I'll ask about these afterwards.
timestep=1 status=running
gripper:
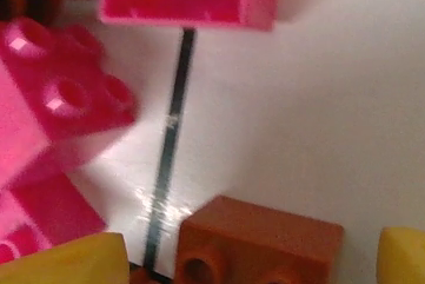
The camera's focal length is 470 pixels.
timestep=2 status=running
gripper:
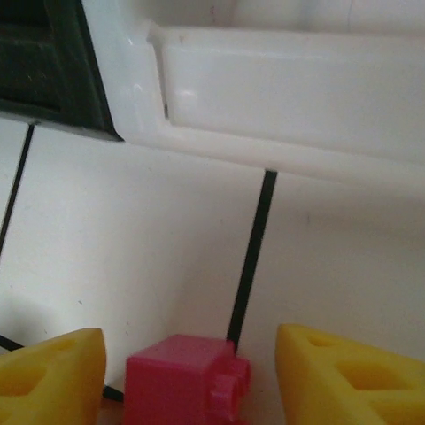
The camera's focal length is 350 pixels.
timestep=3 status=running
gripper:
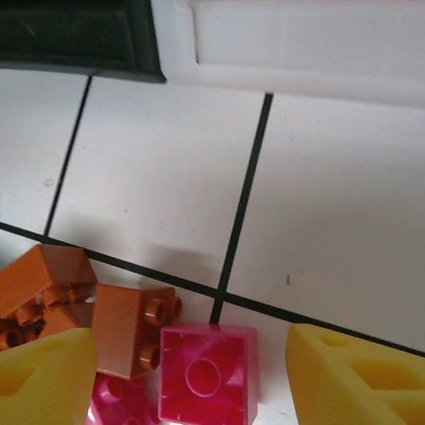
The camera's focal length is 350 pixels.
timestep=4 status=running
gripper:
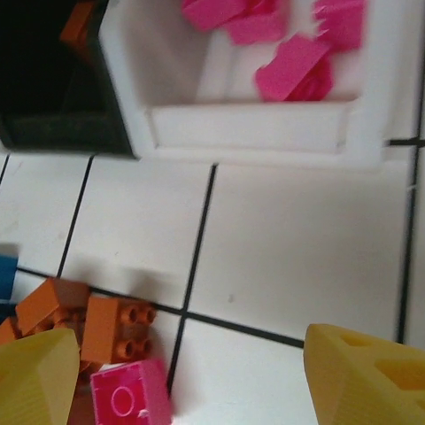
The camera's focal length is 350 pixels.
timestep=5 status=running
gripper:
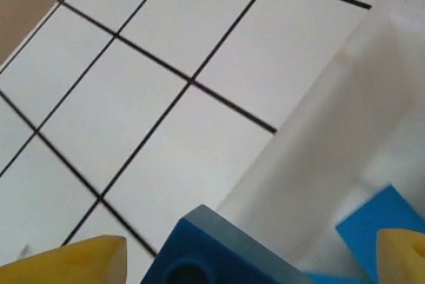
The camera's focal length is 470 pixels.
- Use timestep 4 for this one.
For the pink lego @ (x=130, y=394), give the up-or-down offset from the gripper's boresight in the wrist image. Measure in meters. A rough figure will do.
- 0.08 m down
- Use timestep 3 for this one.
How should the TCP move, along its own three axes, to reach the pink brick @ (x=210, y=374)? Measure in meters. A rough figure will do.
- 0.01 m right, 0.03 m down, 0.02 m forward
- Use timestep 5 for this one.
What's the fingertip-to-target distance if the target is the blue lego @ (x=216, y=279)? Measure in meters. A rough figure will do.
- 0.01 m
